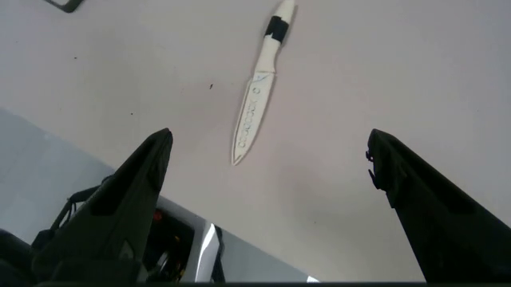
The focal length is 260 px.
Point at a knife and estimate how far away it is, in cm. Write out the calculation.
Location: (259, 88)
Opposite edges: (251, 78), (272, 85)
Size in pixels = sqrt((272 - 251)^2 + (85 - 78)^2) = 22 px
Physical size ≈ 2.3 cm
Distance from the camera = focal length * physical size / size in pixels = 260 * 2.3 / 22 = 27.2 cm
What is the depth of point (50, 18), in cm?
28.6
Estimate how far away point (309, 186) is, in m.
0.26
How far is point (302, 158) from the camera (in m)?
0.26
